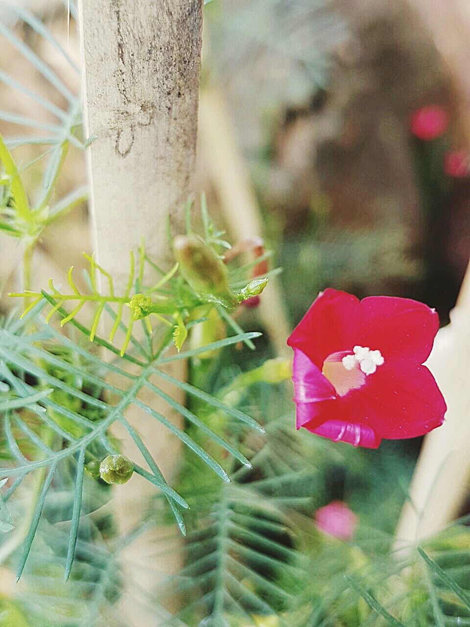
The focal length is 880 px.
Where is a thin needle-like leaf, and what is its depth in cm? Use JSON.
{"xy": [75, 513], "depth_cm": 10.4}
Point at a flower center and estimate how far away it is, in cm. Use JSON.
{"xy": [351, 368], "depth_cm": 12.1}
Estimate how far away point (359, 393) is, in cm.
11.9
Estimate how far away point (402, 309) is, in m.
0.12
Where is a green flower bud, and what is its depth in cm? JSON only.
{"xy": [203, 270], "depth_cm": 10.6}
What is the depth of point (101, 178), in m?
0.11
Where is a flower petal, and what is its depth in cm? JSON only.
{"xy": [403, 401], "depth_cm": 11.7}
